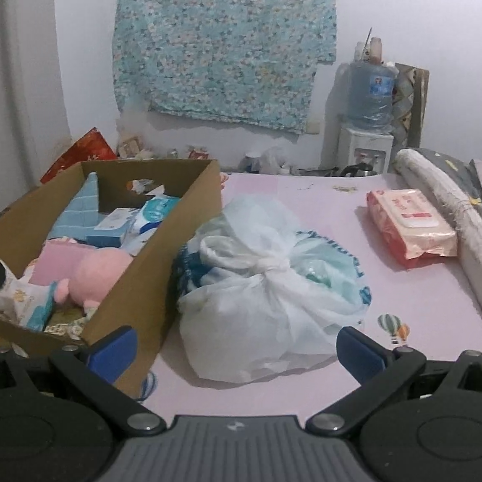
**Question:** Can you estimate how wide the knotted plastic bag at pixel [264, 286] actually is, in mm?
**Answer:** 191 millimetres

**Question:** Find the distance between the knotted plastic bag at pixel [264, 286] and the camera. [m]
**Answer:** 0.29 metres

